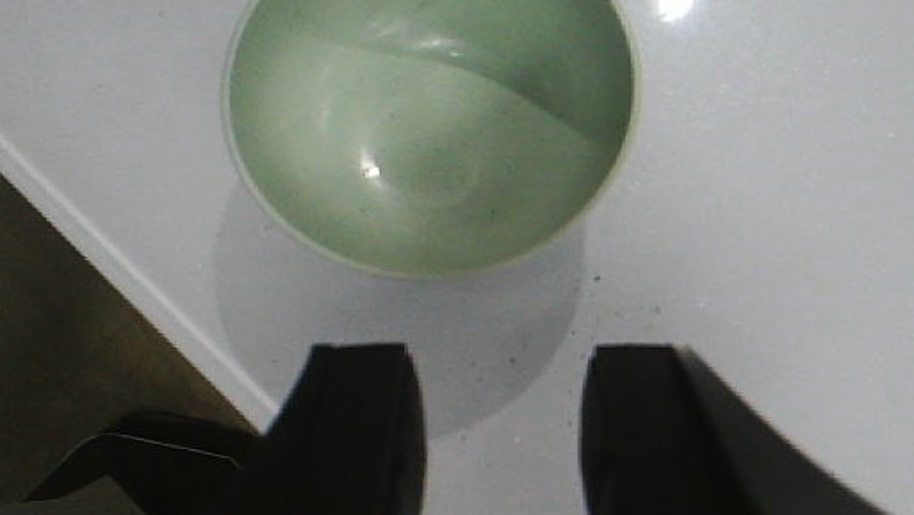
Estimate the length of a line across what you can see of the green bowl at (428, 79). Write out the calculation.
Physical size ≈ 12.8 cm
Edges: (225, 91), (633, 91)
Size in the image = 633 - 225 = 408 px
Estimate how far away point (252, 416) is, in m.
0.30
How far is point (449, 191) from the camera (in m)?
0.32
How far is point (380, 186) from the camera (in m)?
0.32
